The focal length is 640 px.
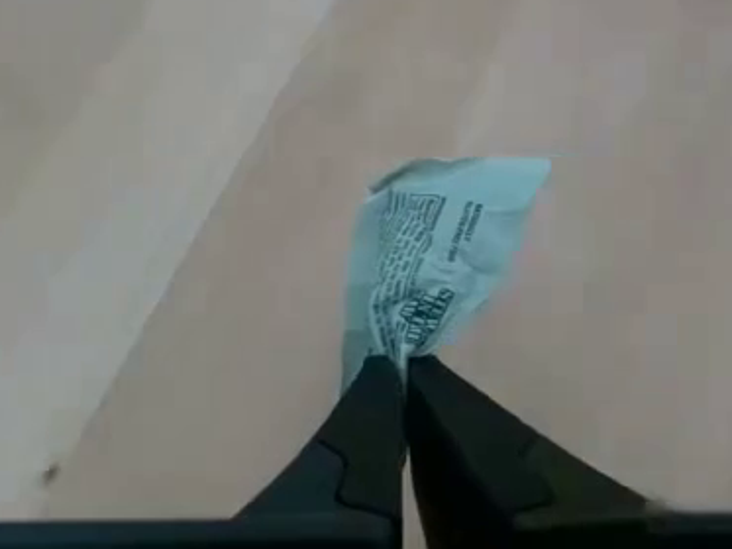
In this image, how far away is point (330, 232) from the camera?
0.152 metres

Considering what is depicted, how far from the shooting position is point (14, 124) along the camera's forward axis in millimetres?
154

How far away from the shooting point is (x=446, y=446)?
0.257 feet

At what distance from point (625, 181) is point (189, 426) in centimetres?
12.0

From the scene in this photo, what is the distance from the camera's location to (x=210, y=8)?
0.545 feet

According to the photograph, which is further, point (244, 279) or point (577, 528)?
point (244, 279)

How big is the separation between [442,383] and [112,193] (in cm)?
9.9

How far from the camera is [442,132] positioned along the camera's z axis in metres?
0.161

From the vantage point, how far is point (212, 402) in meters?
0.140

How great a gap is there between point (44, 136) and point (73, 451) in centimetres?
7.7

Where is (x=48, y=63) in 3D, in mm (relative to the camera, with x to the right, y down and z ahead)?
(-82, -54, 159)

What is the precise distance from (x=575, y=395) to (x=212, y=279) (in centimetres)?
8.7

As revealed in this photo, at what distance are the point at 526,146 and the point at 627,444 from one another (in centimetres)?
7.4

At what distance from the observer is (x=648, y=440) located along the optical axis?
0.473 feet

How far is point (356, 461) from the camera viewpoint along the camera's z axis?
6.9 cm

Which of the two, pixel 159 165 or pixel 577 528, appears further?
pixel 159 165

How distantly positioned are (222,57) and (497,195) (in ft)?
0.279

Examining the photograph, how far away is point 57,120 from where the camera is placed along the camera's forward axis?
0.155 metres

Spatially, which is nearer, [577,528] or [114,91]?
[577,528]

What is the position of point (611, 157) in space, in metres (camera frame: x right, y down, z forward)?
(0.062, -0.029, 0.163)

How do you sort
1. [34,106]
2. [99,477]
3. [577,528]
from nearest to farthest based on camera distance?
[577,528], [99,477], [34,106]

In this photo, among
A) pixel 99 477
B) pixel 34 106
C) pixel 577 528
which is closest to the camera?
pixel 577 528

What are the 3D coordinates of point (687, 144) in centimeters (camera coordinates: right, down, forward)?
(8.2, -3.3, 16.5)
